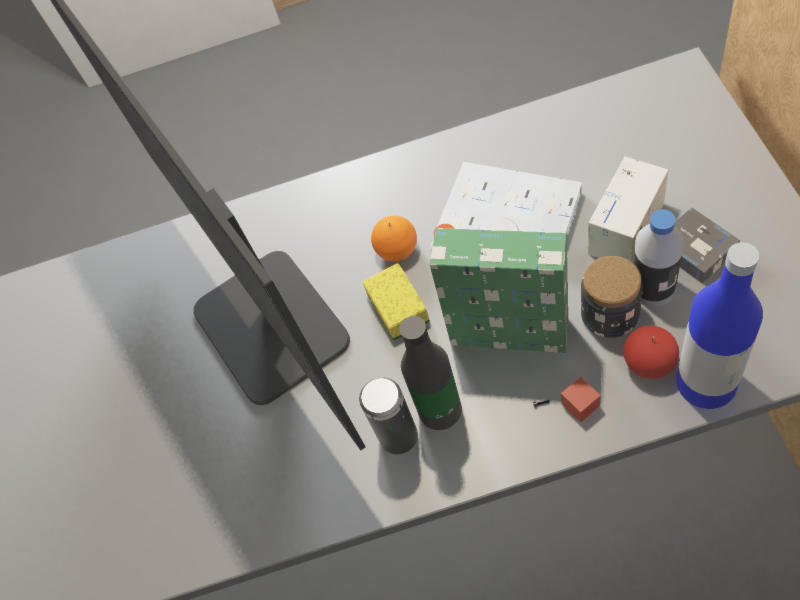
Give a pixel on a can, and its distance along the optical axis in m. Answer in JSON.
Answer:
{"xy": [388, 415], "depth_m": 1.054}

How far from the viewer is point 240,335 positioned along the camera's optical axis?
1291 mm

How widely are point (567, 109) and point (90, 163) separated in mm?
1611

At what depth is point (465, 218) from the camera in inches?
51.40

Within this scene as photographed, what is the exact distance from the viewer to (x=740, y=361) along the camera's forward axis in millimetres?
1016

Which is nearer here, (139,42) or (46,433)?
(46,433)

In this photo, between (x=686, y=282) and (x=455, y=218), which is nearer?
(x=686, y=282)

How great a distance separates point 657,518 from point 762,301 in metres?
0.710

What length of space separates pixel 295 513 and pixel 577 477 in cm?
84.3

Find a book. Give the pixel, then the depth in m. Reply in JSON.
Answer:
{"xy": [511, 199], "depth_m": 1.309}

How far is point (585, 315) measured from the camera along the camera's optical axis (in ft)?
3.880

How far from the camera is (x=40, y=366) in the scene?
4.388 ft

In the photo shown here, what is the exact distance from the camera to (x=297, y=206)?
141.0 centimetres

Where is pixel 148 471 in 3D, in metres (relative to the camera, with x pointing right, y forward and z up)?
(-0.348, 1.216, -0.237)

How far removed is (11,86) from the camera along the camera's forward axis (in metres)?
2.763

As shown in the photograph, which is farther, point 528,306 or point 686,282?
point 686,282

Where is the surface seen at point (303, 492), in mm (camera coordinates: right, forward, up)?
(-127, 1160, -254)

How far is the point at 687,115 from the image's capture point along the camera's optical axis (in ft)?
4.486

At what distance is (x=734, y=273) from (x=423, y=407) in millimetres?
414
